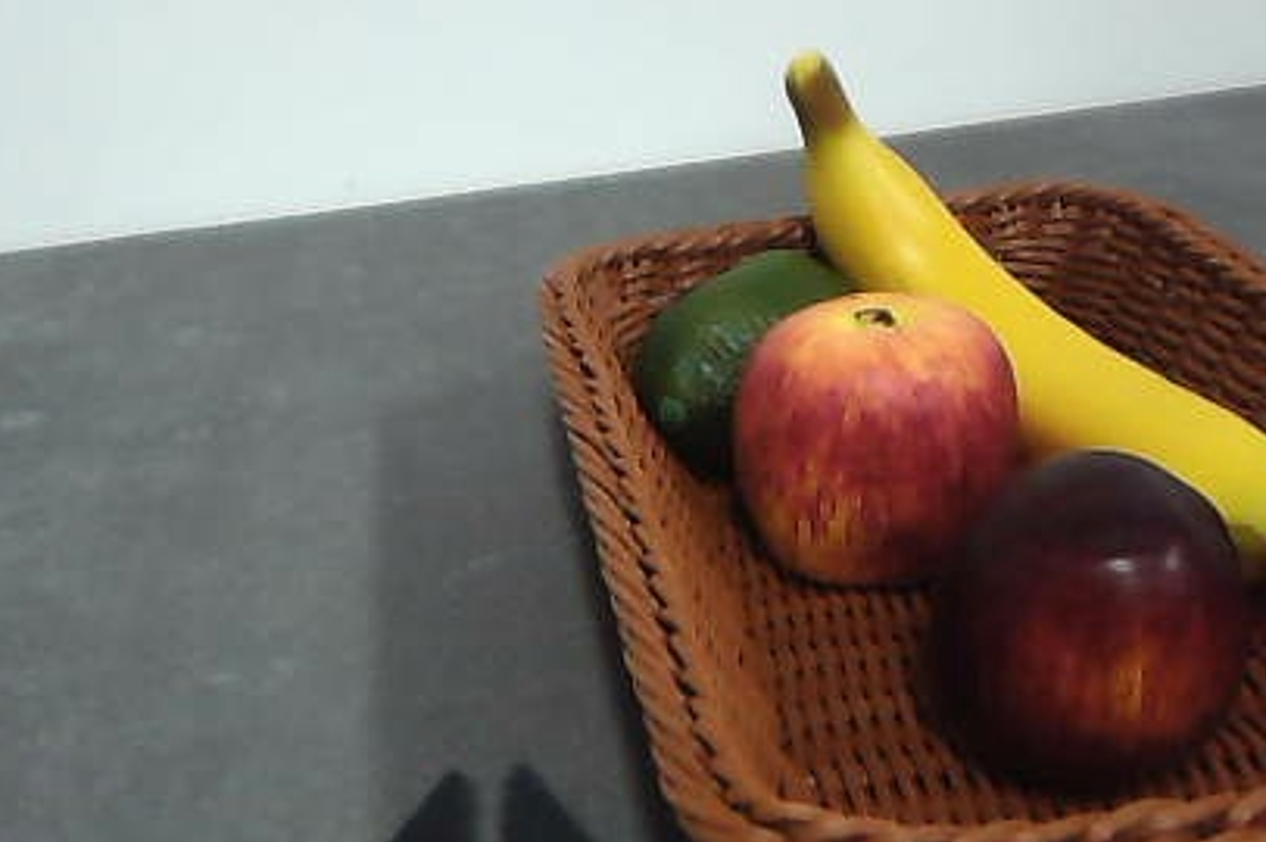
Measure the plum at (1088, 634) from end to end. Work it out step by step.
Actual span ≈ 6.7 cm
Edge pixels: (995, 759), (1193, 495)
Span in pixels = √((1193 − 995)² + (759 − 495)²) = 330 px
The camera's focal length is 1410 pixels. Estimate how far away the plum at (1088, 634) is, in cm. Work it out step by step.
Depth = focal length × actual span ÷ span in pixels = 1410 × 6.7 ÷ 330 = 28.6 cm
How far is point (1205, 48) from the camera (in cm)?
73.7
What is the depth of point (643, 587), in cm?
28.4
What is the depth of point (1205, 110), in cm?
72.2
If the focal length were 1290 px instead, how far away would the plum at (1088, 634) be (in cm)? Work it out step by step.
Depth = focal length × actual span ÷ span in pixels = 1290 × 6.7 ÷ 330 = 26.2 cm
